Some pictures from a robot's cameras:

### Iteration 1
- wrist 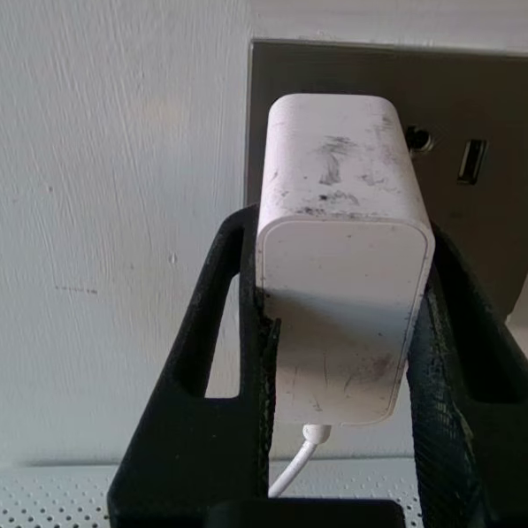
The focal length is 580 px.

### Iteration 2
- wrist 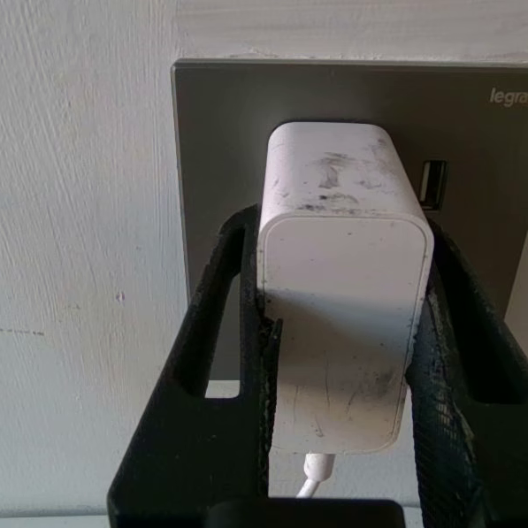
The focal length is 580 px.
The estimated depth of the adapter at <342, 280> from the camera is 0.098 meters.
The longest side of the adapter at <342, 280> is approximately 0.070 meters.
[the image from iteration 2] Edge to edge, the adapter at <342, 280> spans 0.028 meters.
